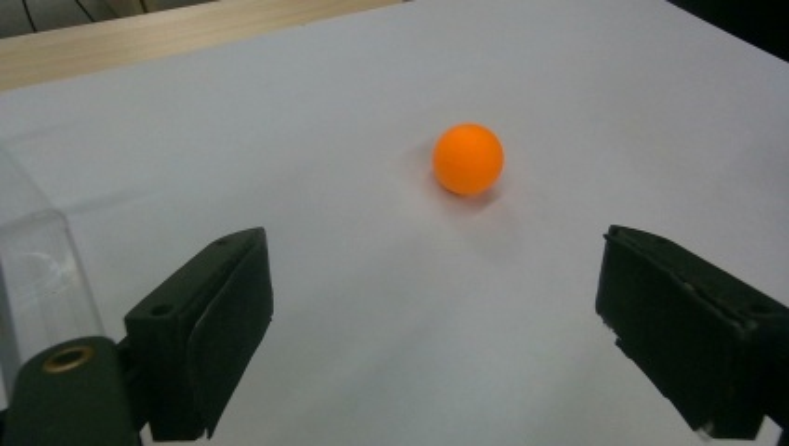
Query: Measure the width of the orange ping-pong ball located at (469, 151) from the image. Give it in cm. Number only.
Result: 3.8
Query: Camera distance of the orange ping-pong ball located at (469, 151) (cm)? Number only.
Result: 21.5
